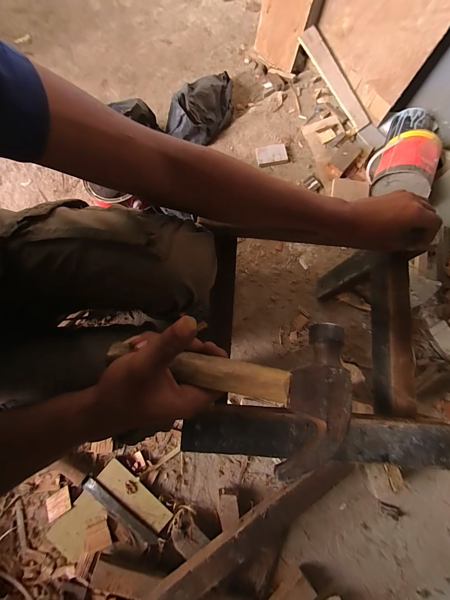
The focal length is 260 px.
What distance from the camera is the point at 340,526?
2.213 ft

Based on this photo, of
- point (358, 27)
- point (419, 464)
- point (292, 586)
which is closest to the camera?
point (419, 464)

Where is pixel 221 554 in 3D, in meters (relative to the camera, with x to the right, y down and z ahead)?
(-0.007, 0.567, 0.585)

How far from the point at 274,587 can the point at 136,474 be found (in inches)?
17.02

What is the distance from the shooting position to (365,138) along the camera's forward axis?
0.904m

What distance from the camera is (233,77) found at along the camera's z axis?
0.972 m

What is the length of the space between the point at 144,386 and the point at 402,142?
0.938m

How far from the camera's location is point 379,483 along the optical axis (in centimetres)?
63.9

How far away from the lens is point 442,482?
699 mm

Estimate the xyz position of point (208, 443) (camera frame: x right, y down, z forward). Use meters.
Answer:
(-0.021, 0.186, 0.341)

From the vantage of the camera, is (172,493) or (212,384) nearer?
(212,384)

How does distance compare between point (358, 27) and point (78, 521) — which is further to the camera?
point (358, 27)

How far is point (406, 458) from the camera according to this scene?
0.347 m

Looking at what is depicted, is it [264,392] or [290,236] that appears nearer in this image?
[264,392]

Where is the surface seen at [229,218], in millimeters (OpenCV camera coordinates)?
(6, -106, 343)

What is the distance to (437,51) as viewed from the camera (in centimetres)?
69.8

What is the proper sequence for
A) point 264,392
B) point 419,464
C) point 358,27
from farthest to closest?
point 358,27 > point 419,464 > point 264,392

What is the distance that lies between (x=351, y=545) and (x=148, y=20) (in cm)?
183.0

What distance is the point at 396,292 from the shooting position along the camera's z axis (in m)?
0.431

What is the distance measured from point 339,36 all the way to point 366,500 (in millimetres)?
1355

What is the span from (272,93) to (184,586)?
1.402 metres

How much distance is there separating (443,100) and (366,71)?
0.810 feet

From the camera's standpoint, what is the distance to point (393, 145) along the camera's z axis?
76.2 cm
